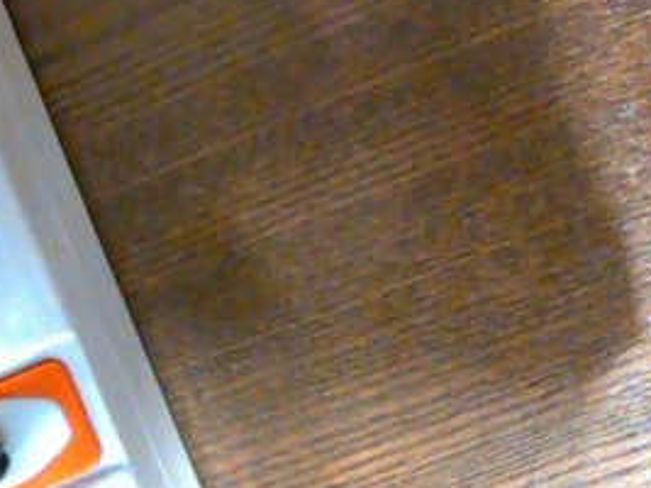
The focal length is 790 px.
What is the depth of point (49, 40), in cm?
12.1
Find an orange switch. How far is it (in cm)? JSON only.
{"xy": [35, 418], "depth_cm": 10.3}
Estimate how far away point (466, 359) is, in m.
0.120
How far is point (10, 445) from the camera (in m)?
0.102
